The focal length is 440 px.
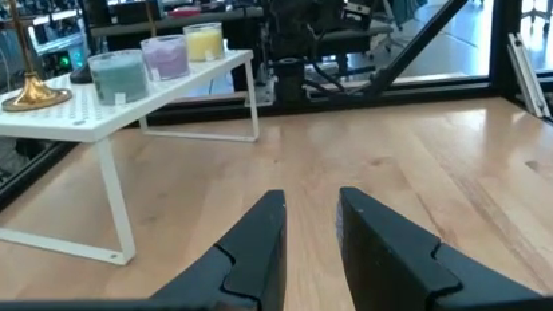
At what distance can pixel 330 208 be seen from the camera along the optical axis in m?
0.467

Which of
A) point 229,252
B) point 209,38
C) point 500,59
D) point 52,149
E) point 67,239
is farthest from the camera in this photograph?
point 500,59

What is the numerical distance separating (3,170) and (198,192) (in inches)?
95.97

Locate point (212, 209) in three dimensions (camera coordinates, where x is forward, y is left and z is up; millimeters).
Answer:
(489, 72, -60)

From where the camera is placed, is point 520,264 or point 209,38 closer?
point 520,264

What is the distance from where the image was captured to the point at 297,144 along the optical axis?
0.640 m

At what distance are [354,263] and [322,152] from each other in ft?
1.692

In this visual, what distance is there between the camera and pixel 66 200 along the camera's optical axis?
21.16 inches

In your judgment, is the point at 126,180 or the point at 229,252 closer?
the point at 229,252

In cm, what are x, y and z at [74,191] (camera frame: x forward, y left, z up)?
(55.9, 26.3, -4.6)

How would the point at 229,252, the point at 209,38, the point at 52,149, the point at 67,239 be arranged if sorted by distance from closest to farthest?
the point at 229,252
the point at 67,239
the point at 209,38
the point at 52,149

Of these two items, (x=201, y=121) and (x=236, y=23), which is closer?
(x=201, y=121)

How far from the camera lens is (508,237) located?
0.390m

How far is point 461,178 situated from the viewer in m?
0.496

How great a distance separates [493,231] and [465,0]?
448mm

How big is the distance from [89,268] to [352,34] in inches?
36.34

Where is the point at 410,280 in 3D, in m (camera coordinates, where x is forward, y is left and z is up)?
(0.065, -0.020, -0.018)

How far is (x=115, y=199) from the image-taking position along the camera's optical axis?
38.1cm

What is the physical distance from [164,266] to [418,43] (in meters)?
0.556

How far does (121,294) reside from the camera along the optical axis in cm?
37.1

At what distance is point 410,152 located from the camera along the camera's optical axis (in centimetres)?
57.8

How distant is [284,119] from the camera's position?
741 millimetres

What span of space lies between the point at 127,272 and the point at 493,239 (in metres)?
0.328
